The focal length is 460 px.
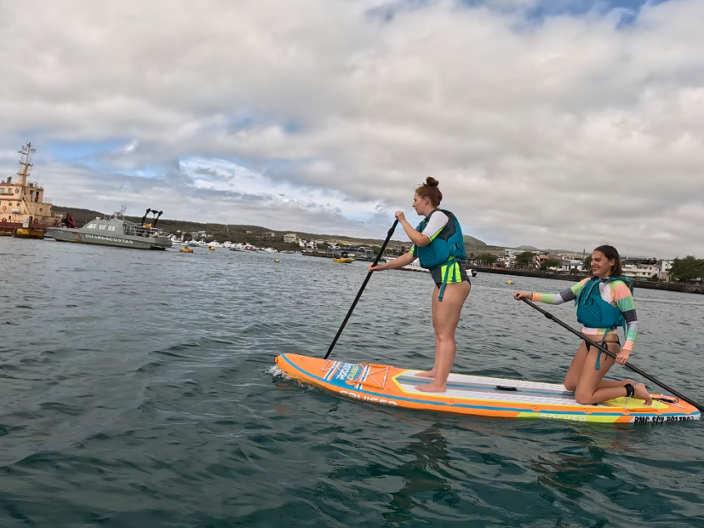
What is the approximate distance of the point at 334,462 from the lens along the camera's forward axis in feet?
15.5

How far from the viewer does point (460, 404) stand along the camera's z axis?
6.58 m

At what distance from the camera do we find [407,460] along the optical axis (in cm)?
487

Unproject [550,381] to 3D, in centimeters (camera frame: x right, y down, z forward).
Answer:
(404, 238, 912)

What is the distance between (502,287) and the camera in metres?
68.7

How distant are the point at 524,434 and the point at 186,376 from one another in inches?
201

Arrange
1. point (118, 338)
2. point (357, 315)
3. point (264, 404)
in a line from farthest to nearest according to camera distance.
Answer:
1. point (357, 315)
2. point (118, 338)
3. point (264, 404)

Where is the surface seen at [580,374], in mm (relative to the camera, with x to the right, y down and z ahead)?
(3674, 1775, 7188)

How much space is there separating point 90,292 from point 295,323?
809 centimetres

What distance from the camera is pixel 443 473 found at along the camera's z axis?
4594mm

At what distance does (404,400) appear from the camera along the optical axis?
6.70 metres

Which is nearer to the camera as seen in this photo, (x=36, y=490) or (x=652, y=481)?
(x=36, y=490)

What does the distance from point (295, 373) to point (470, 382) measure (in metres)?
2.90

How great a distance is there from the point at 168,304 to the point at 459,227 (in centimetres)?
1234

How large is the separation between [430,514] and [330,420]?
233cm

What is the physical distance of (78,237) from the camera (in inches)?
2861

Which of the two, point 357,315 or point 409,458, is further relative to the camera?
point 357,315

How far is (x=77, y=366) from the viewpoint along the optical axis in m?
7.49

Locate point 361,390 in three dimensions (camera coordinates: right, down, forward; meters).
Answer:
(0.15, 1.93, 7.00)

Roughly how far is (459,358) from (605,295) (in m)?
4.77

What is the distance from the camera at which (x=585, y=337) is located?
6.53 meters

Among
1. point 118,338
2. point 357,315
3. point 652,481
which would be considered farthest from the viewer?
point 357,315

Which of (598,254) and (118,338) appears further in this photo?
(118,338)
